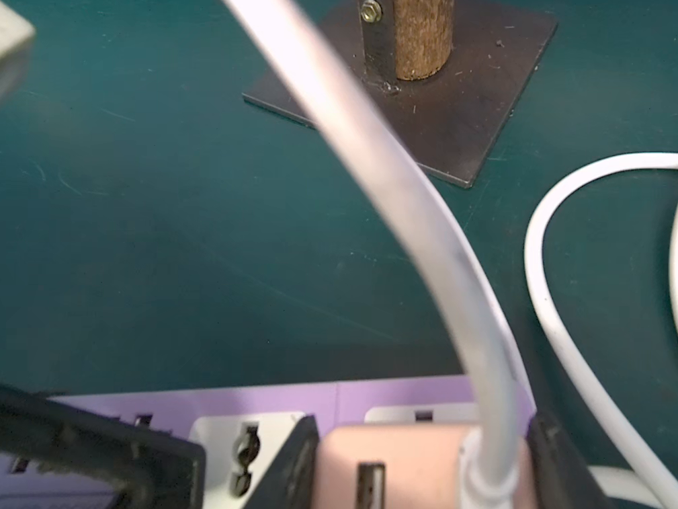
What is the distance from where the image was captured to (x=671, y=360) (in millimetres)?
144

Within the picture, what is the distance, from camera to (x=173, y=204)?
22.0cm

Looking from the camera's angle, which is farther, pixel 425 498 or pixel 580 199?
pixel 580 199

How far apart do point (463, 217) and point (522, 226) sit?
0.98 inches

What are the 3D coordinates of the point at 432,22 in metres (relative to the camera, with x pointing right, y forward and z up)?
(0.048, 0.213, 0.110)

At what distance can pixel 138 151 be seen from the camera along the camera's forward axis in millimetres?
241

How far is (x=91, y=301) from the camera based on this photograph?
20.3cm

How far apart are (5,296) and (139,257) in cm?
5.2

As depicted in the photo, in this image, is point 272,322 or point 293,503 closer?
point 293,503

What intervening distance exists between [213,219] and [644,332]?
17.9 cm

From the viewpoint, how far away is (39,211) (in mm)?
233

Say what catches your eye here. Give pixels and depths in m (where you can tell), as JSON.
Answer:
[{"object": "white cable", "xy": [363, 126]}, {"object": "metal base plate", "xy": [453, 105], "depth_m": 0.216}]

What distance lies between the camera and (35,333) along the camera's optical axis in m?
0.201

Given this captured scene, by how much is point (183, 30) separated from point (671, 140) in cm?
28.4

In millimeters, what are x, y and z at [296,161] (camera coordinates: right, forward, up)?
(-18, 219, 43)

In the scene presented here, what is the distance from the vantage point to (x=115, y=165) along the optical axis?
0.239 meters

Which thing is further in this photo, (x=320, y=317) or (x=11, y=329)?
(x=11, y=329)

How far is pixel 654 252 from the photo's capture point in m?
0.163
